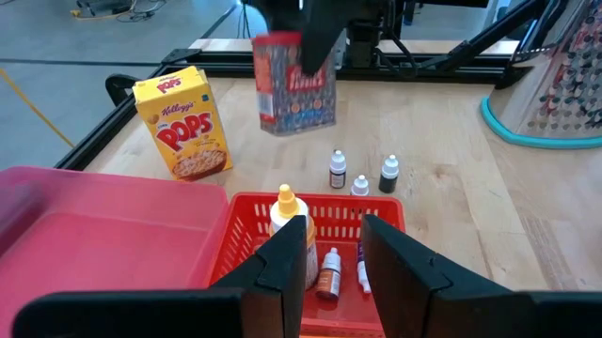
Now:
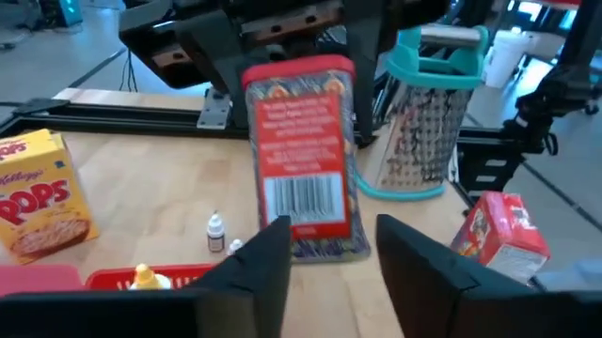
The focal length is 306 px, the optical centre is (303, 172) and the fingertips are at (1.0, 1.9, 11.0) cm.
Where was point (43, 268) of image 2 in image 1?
[199, 185]
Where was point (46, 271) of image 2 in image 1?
[201, 189]
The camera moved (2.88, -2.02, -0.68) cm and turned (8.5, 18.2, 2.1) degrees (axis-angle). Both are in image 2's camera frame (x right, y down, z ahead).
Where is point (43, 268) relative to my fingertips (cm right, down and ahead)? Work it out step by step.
Match in image 1: (199, 185)
Lens distortion: small, but there's too little parallax to triangulate reliably
Estimated depth ~ 23.7 cm
Right of the camera ~ -20.4 cm
Down from the camera ~ 7.5 cm
Offset = (right, down, depth) - fingertips = (-20.4, 7.5, 23.7) - (1.0, 1.9, 11.0) = (-21.4, 5.6, 12.7) cm
Between the fingers? no
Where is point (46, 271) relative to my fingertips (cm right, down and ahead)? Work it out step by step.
Match in image 1: (201, 189)
Lens distortion: small, but there's too little parallax to triangulate reliably
Estimated depth ~ 24.0 cm
Right of the camera ~ -20.5 cm
Down from the camera ~ 7.9 cm
Offset = (right, down, depth) - fingertips = (-20.5, 7.9, 24.0) - (1.0, 1.9, 11.0) = (-21.5, 6.0, 13.0) cm
Between the fingers? no
